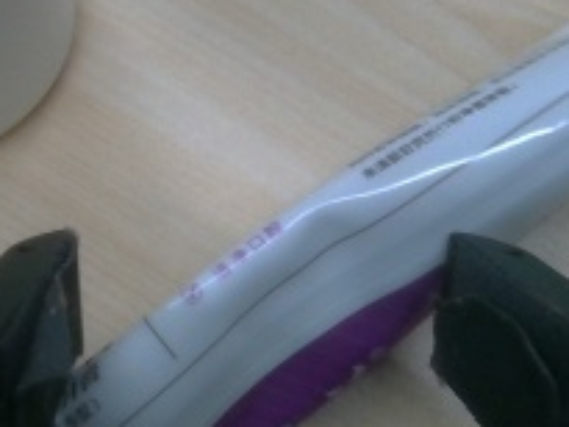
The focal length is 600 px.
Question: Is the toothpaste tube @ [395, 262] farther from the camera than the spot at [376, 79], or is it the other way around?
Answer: the spot at [376, 79]

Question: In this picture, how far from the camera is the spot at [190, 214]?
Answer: 13.5 cm

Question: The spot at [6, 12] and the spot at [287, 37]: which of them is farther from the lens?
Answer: the spot at [287, 37]

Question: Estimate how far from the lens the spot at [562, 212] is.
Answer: 13.9 cm

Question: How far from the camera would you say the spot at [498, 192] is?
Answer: 10.6 cm

